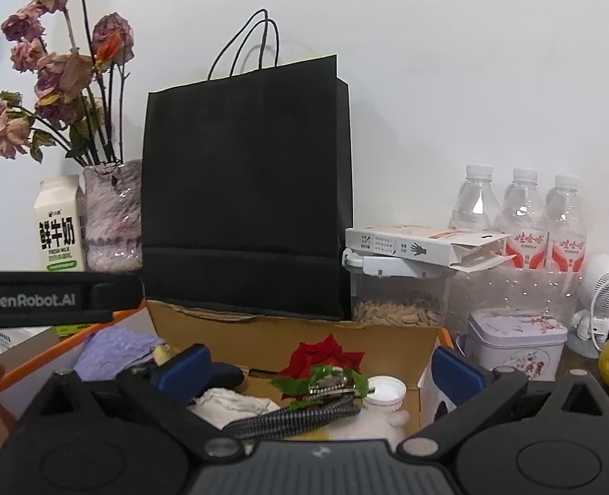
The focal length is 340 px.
excess range of the spot at <282, 156> relative to the spot at <63, 356>:
9.4 cm
the spot at <235, 167> observed depth:
35.0 cm
the spot at <418, 208> depth value:
41.3 cm
